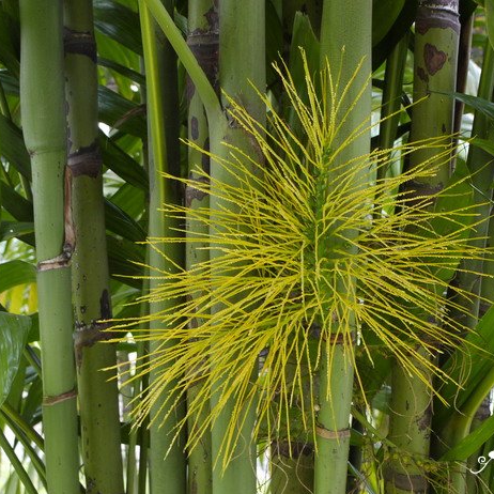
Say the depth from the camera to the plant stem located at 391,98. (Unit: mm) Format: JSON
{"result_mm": 1085}
